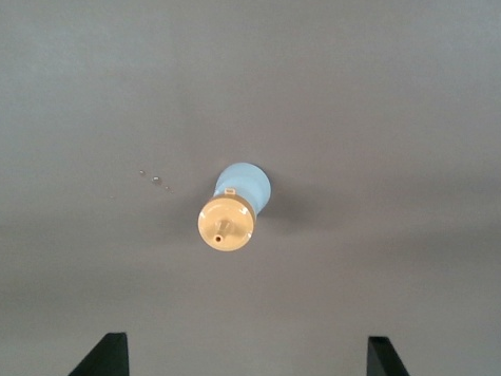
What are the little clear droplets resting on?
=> The grey surface
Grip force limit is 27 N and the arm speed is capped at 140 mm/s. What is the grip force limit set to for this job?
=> 27 N
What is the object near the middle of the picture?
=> It looks like a small light blue bottle with a yellow-orange lid.
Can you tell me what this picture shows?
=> A light blue bottle with a yellow-orange top sits on a plain grey surface, with a few small droplets nearby and two dark gripper tips at the bottom edge.
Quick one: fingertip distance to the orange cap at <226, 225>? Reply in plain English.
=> From the end effector fingertips to the orange cap at <226, 225> it is 0.227 metres.
